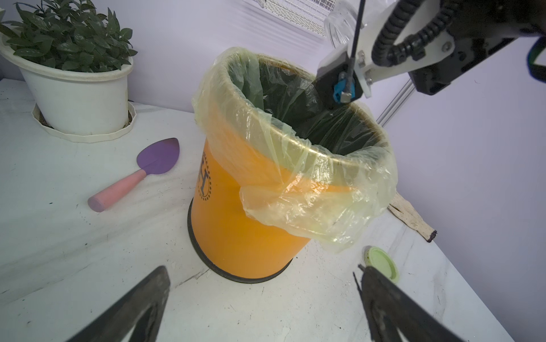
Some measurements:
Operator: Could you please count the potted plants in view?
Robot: One potted plant.
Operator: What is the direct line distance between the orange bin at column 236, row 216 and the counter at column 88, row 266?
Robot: approximately 0.220 metres
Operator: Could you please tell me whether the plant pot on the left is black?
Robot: No, the plant pot is white.
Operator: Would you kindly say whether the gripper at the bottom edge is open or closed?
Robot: The gripper is open.
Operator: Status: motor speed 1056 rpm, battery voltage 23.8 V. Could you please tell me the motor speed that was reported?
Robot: 1056 rpm
